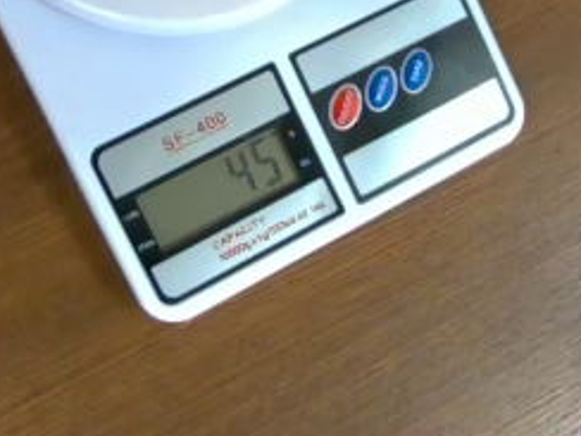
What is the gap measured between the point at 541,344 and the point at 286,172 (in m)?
0.117

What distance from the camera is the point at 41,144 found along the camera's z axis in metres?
0.257

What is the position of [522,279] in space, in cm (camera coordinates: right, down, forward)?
(8.5, 2.2, 29.4)

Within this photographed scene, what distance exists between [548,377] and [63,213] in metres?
0.184

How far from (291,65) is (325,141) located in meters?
0.028

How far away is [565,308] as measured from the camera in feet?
0.974

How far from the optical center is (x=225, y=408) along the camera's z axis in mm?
266

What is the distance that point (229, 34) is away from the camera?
9.85 inches

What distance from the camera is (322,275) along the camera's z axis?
276mm

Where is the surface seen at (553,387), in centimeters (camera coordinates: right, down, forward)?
(9.5, 6.1, 29.4)

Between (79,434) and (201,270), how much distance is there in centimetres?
6.7

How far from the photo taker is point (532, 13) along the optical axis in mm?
302

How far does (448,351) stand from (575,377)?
5.0cm

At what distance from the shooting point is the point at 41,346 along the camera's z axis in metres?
0.253

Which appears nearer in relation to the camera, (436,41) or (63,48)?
(63,48)

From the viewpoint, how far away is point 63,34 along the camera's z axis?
0.238 meters

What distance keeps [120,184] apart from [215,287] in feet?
0.148

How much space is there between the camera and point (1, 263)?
0.252 m

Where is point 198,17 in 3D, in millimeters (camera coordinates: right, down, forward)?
(-29, -63, 239)

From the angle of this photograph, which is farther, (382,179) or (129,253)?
(382,179)

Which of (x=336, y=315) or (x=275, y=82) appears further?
(x=336, y=315)
